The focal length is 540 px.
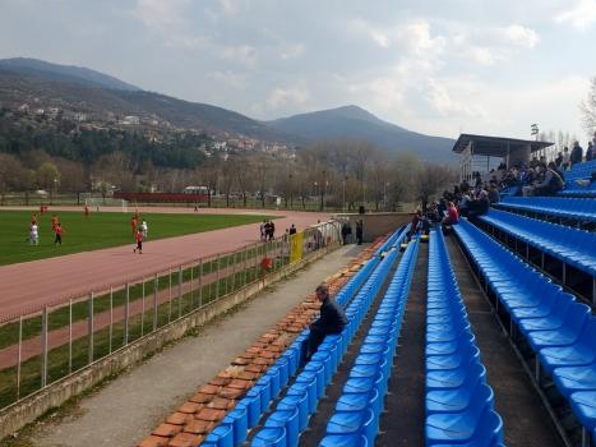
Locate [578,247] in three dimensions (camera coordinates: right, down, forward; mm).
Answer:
(4090, 346, 7800)

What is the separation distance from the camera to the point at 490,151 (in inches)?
1592

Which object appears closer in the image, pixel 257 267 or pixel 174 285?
pixel 174 285

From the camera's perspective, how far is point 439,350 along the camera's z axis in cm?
571

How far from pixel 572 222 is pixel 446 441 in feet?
30.9

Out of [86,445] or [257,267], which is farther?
[257,267]

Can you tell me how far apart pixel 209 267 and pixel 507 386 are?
10.8m

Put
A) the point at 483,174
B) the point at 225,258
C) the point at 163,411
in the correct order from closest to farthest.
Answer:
the point at 163,411 → the point at 225,258 → the point at 483,174

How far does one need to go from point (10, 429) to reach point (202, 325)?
21.6 feet

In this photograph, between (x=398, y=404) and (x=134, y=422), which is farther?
(x=134, y=422)

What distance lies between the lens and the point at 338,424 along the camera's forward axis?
4279 mm

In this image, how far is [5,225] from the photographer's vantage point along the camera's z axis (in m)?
44.3

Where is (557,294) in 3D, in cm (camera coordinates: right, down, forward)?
(276, 76, 571)

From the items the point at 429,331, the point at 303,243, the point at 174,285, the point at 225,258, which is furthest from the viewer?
the point at 303,243

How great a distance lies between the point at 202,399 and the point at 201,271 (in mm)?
6976

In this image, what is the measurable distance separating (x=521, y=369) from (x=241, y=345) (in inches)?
272

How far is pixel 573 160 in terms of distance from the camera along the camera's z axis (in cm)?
2126

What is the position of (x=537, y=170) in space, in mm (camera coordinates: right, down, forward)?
(8983, -1978, 20056)

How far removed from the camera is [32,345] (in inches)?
416

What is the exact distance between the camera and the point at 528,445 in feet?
14.0

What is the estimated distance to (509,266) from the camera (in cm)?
866

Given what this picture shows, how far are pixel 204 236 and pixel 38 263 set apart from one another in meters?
15.9

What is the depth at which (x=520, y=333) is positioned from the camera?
22.3ft
